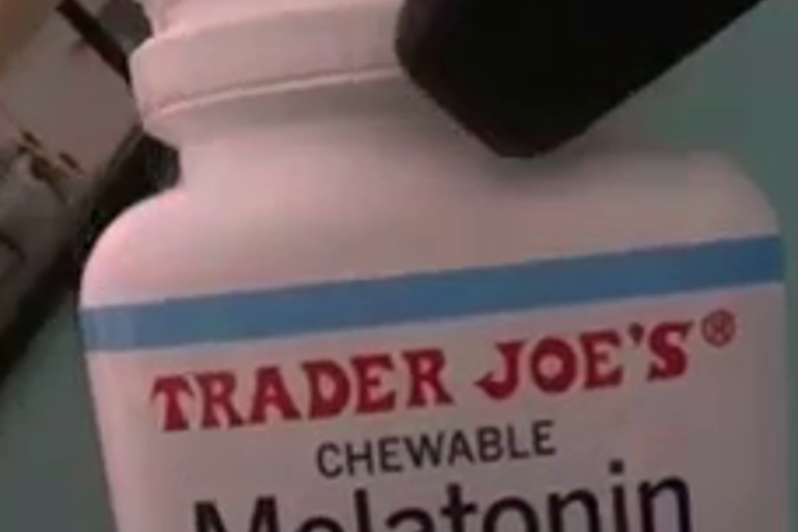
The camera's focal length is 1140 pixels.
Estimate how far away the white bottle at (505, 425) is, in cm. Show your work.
Physical size ≈ 4.4 cm
Edge pixels: (105, 445), (786, 411)
Size in pixels = sqrt((786 - 105)^2 + (445 - 411)^2) = 682 px
Depth = focal length * physical size / size in pixels = 1140 * 4.4 / 682 = 7.4 cm
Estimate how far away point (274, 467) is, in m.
0.070
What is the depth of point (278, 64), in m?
0.072
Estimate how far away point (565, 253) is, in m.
0.069
